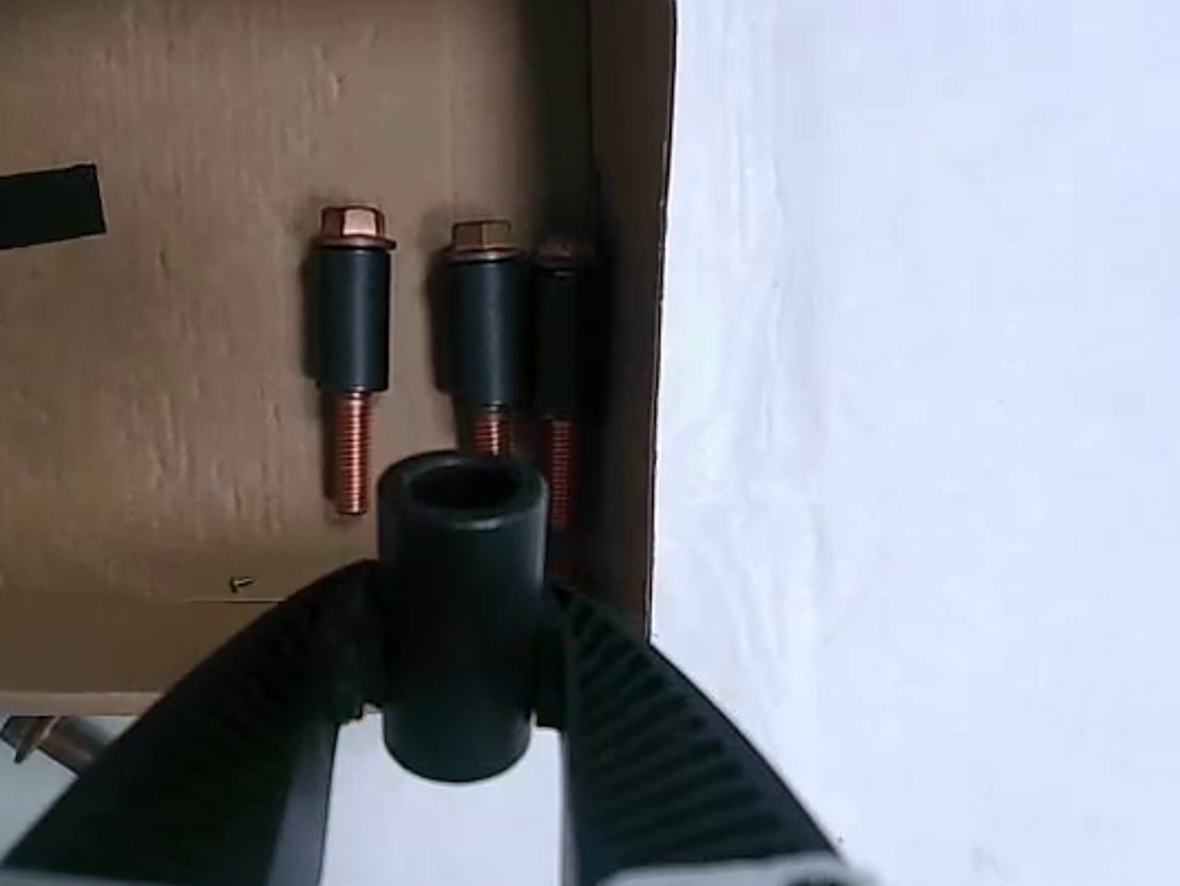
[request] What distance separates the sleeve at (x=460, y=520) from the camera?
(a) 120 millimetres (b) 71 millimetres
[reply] a
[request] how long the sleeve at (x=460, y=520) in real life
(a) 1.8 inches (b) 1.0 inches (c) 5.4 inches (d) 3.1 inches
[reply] a
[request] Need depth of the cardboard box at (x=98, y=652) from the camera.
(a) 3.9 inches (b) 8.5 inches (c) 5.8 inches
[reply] b
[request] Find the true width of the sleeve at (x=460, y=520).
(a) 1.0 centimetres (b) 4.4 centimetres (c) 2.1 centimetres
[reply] c
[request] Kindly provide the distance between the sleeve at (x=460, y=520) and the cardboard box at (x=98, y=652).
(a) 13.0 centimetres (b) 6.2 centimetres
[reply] a
